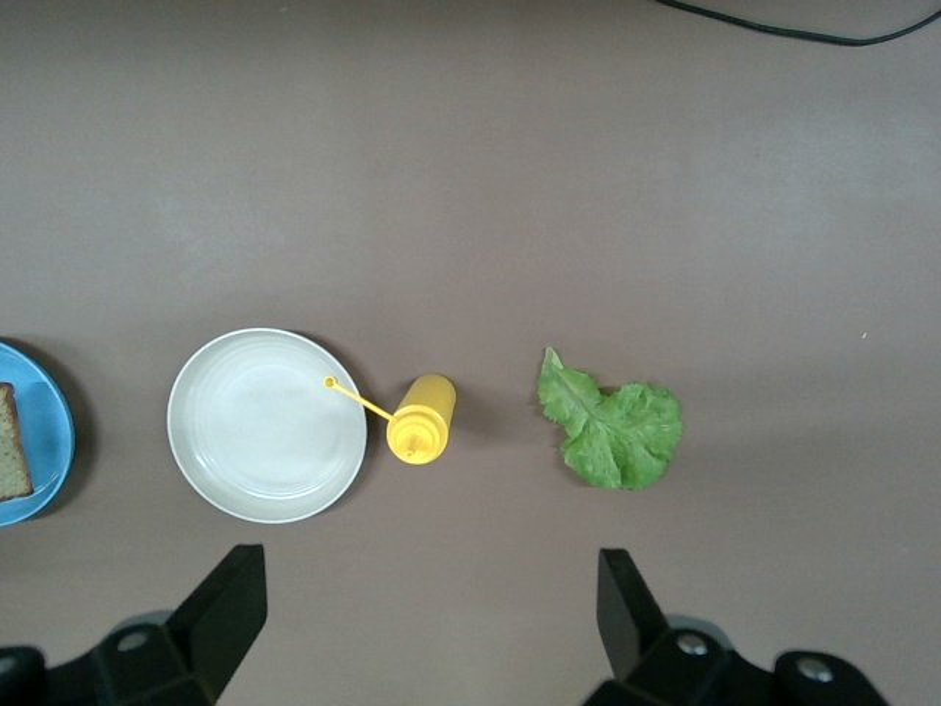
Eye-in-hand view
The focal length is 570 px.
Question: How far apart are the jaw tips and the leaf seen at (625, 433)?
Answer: 43.3 cm

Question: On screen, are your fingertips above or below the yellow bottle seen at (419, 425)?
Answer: Below

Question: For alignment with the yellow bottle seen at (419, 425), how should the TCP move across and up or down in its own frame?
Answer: Left 2.8 cm and down 2.4 cm

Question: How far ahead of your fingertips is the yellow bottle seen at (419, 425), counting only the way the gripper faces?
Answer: 26.3 cm

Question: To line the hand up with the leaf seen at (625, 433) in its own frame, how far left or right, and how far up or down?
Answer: Right 16.5 cm and down 6.4 cm

